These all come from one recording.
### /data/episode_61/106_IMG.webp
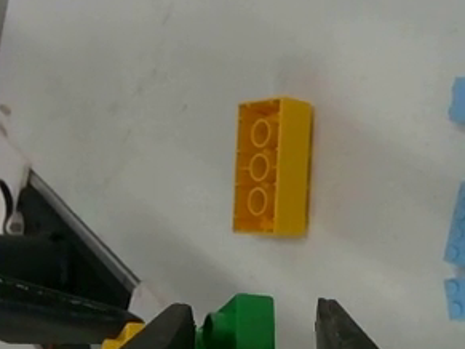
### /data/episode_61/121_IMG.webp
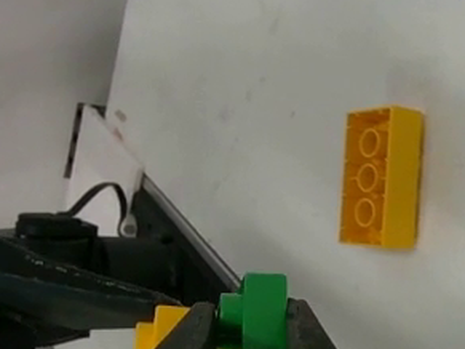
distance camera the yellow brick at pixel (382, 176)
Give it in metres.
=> 0.282 meters.
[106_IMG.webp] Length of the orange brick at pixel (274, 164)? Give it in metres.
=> 0.063 meters.
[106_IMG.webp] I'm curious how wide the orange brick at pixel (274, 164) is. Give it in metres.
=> 0.037 meters.
